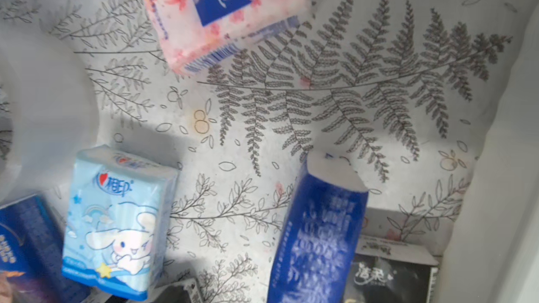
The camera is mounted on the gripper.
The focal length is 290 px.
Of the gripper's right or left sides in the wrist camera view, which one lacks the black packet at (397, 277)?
Left
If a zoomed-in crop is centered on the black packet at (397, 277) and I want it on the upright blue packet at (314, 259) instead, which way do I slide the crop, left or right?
Left
